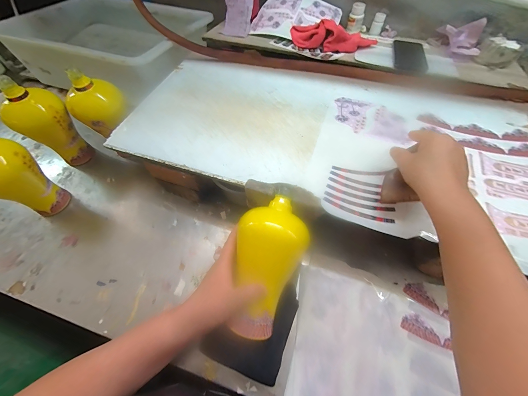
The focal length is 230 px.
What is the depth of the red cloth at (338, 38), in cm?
59.6
